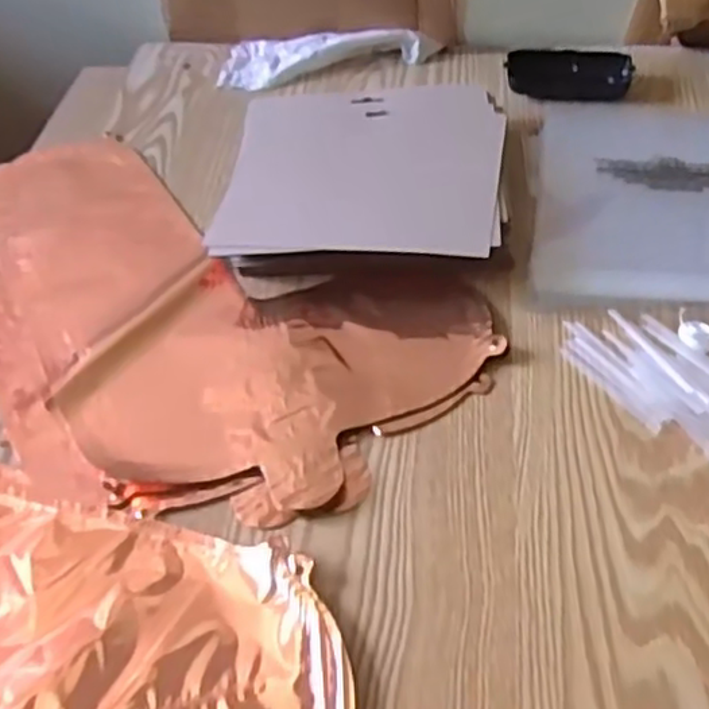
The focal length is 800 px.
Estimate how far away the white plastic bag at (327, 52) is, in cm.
74.3
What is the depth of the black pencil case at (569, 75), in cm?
71.3
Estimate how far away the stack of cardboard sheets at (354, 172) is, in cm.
60.2
